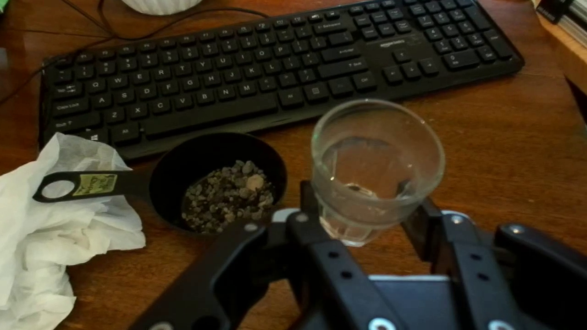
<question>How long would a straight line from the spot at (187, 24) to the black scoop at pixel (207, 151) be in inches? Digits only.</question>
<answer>8.0</answer>
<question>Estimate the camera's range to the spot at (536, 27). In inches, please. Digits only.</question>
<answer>15.0</answer>
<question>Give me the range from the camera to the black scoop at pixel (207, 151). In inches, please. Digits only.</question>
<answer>10.0</answer>
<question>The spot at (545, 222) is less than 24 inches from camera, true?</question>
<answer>Yes</answer>
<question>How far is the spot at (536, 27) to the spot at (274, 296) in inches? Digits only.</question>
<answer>16.0</answer>
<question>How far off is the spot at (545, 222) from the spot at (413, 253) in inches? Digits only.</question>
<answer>4.2</answer>
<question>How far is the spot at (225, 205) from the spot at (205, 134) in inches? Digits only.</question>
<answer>2.1</answer>
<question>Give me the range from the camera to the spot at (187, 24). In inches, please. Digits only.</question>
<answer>14.9</answer>
